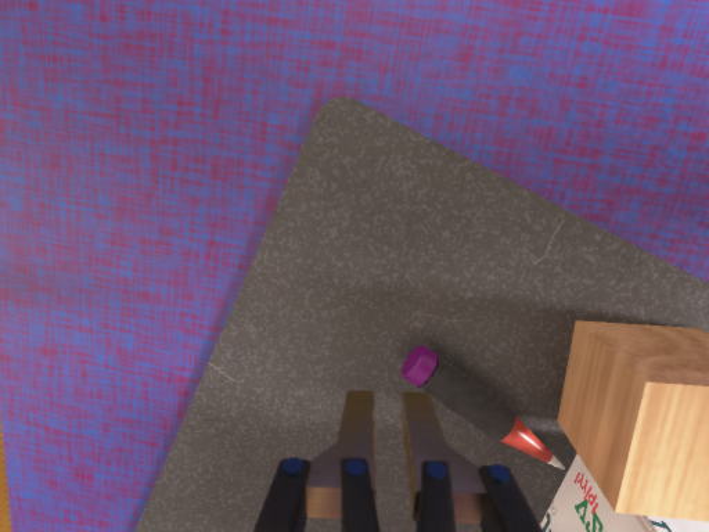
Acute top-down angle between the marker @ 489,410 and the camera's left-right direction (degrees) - 36°
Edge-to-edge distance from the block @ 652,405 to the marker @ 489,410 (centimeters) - 1.0 cm
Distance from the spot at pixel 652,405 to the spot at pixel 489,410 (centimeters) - 5.9 cm
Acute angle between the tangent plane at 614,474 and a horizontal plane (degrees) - 90°
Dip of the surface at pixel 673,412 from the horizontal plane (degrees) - 0°
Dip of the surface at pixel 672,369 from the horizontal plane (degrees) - 90°
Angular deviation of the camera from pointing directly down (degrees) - 16°
